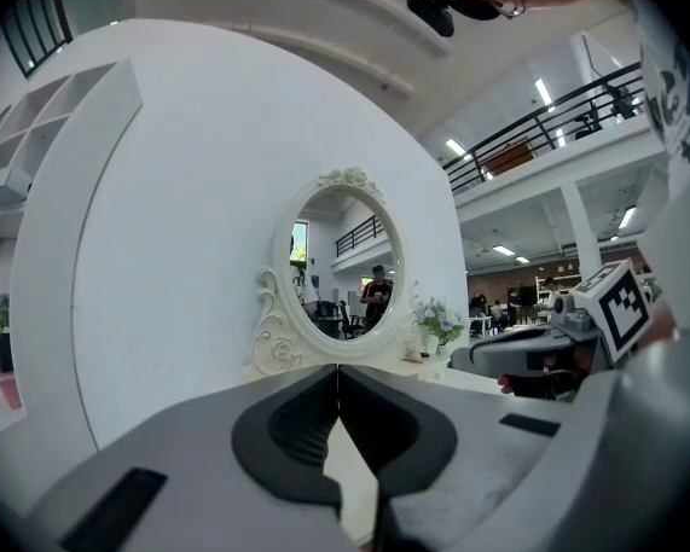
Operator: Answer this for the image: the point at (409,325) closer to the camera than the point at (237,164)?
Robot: No.
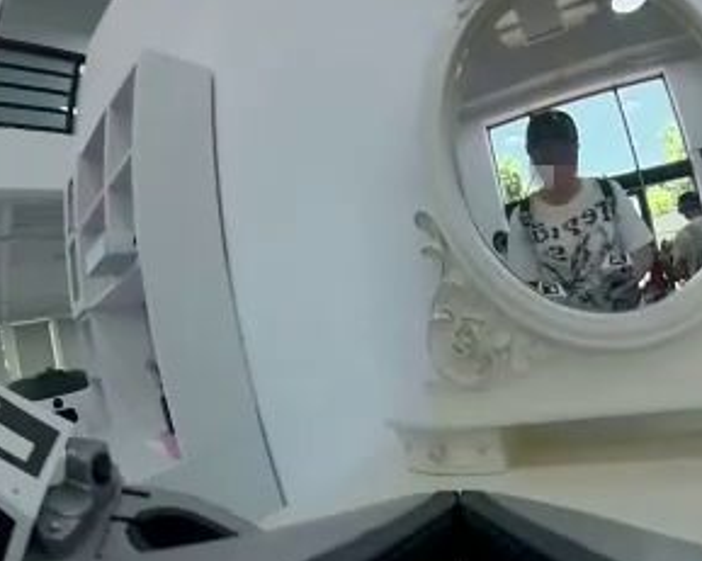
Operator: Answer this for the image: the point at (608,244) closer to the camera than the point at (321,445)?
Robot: Yes.
